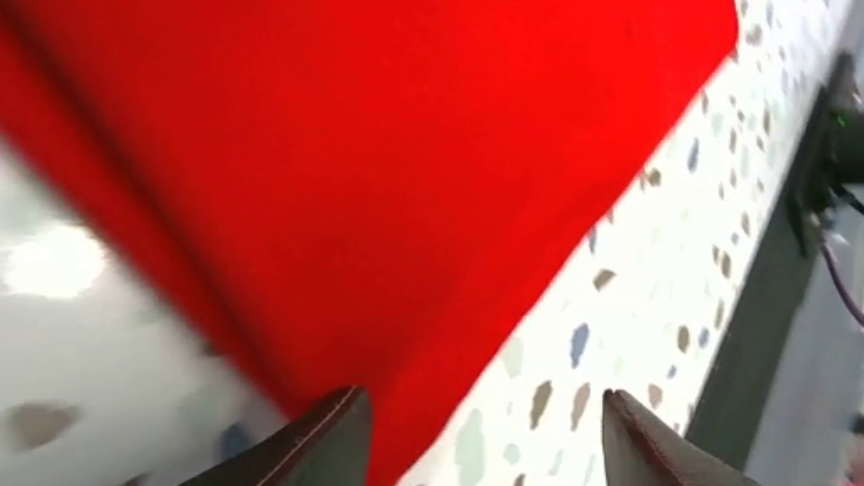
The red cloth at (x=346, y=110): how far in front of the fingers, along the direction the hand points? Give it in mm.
52 mm.
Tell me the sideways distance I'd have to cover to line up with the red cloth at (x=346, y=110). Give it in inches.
Left: 1.2 in.
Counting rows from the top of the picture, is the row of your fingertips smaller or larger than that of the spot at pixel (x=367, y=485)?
Smaller.
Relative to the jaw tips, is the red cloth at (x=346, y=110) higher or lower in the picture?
Higher.
